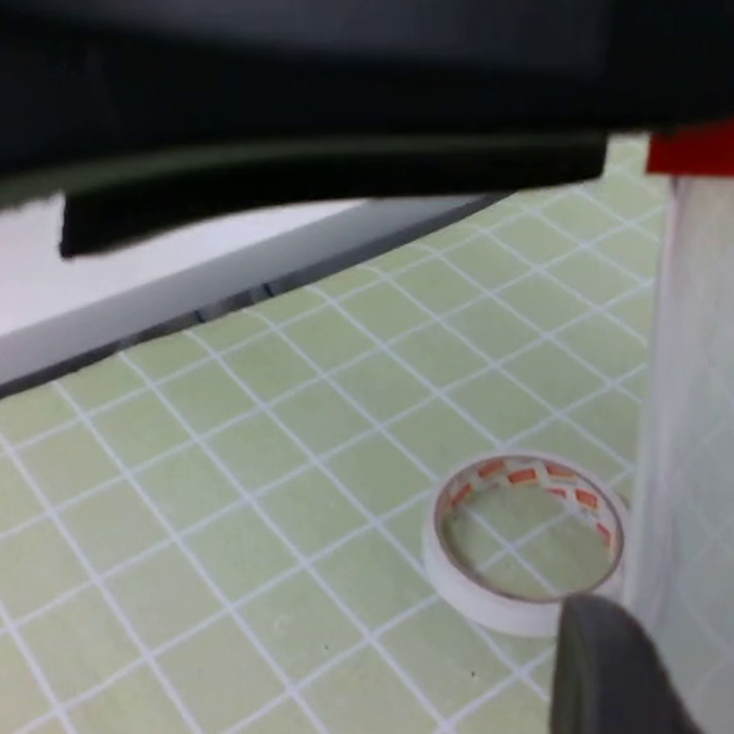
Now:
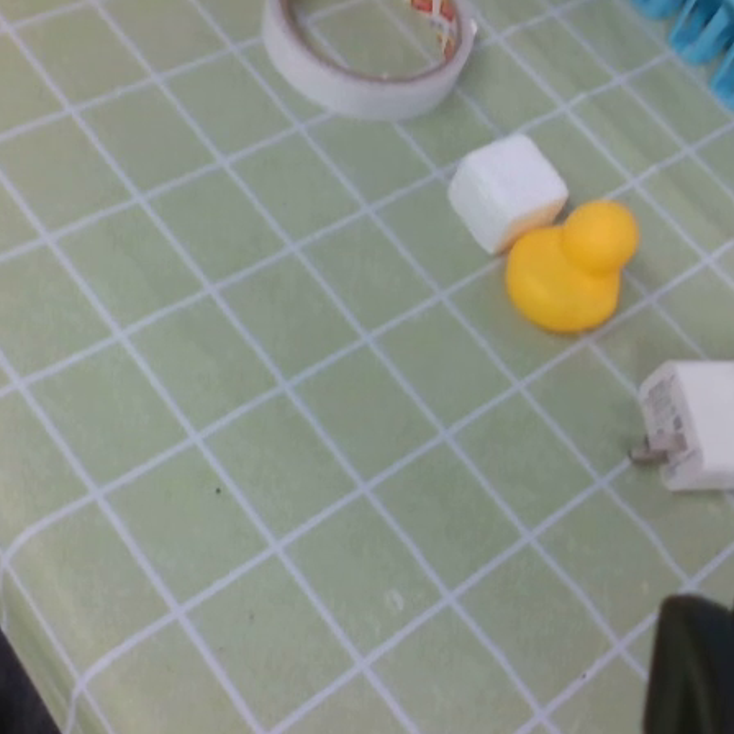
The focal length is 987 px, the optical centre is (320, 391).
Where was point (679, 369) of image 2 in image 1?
out of view
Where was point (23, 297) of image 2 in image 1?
out of view
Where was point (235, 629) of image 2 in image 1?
out of view
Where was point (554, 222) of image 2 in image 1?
out of view
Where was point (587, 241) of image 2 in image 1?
out of view
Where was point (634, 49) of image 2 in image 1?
out of view
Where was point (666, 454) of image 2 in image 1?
out of view
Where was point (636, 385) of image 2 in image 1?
out of view
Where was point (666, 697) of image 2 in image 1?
on the gripper
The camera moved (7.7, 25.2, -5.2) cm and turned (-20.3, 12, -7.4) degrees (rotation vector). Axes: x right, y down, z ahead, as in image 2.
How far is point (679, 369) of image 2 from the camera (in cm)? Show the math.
In image 1: out of view, so can't triangulate
Depth by eye ≈ 38.4 cm
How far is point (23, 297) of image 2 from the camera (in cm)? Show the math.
In image 1: out of view, so can't triangulate
Depth by eye ≈ 36.7 cm
